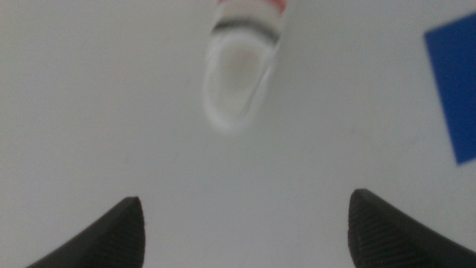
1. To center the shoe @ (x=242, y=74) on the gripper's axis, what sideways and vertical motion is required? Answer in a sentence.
In the plane perpendicular to the gripper's axis, the tool must move to align with the shoe @ (x=242, y=74) by 0.0 in left and 0.9 in up.
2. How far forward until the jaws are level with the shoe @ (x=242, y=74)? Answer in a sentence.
Counting only the direction the gripper points, the shoe @ (x=242, y=74) is ahead of the jaw tips by 5.8 in.
